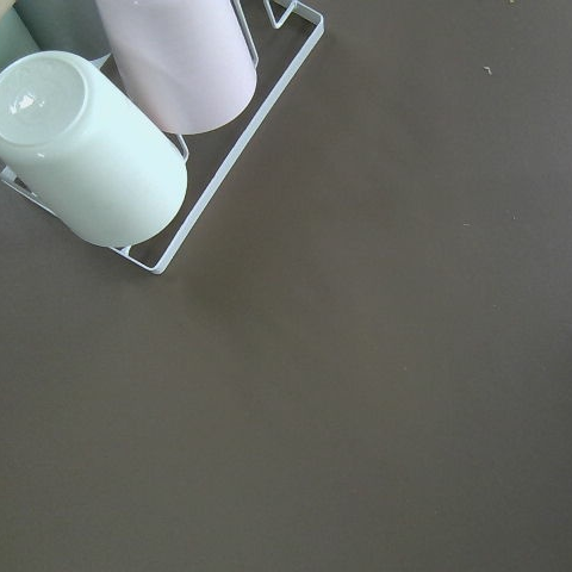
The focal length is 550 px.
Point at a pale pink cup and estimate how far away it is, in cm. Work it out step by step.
Position in the image: (185, 58)
Edge pixels: (118, 66), (254, 66)
Span in the image = 254 - 118 = 136 px
Actual span: about 7.4 cm
Depth = focal length * actual span / span in the image = 550 * 7.4 / 136 = 29.9 cm
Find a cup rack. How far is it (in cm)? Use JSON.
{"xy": [153, 255], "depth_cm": 39.3}
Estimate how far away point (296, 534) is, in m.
0.360
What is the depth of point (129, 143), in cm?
26.1
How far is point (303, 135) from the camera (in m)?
0.411
